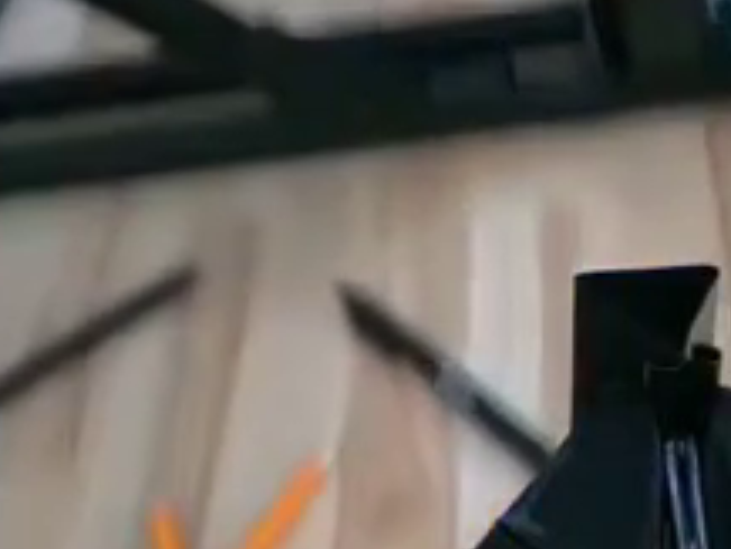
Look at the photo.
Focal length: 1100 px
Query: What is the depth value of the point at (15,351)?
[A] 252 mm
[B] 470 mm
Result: B
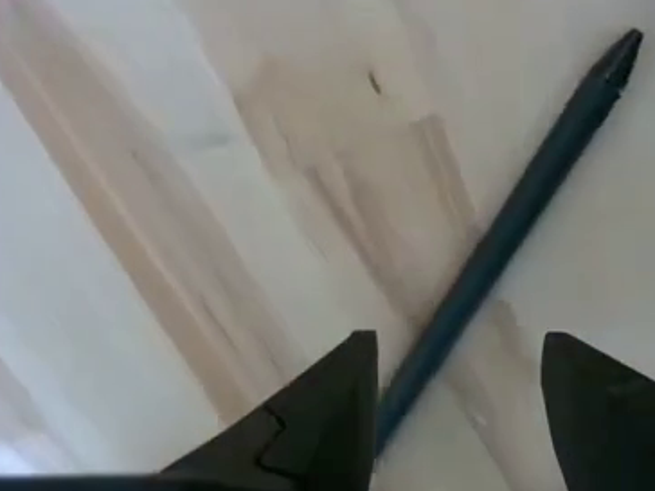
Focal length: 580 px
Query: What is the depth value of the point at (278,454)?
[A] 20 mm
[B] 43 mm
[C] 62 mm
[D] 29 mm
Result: C
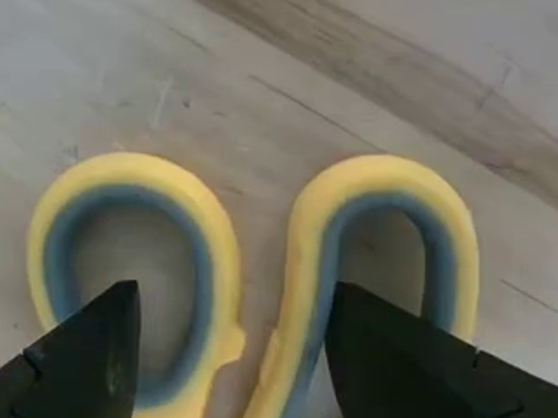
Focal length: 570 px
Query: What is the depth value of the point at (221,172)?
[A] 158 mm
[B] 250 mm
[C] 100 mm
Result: C
